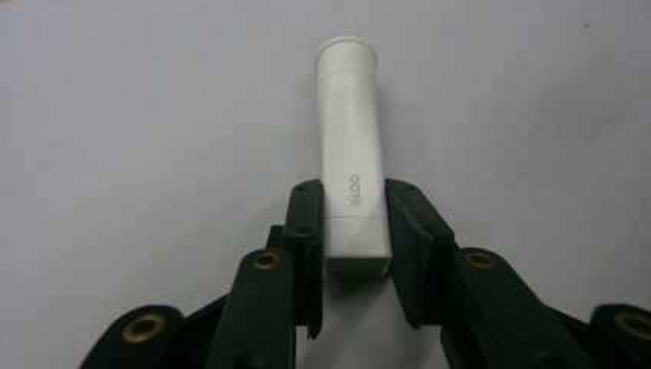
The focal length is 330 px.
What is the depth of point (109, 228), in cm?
12.2
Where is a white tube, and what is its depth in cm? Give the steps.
Location: (349, 114)
Edge pixels: (321, 158), (381, 155)
Size in pixels = √((381 − 321)² + (158 − 155)²) = 60 px
True size ≈ 1.7 cm
Distance = focal length × true size ÷ size in pixels = 330 × 1.7 ÷ 60 = 9.3 cm
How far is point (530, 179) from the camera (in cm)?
12.5
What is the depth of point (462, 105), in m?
0.148
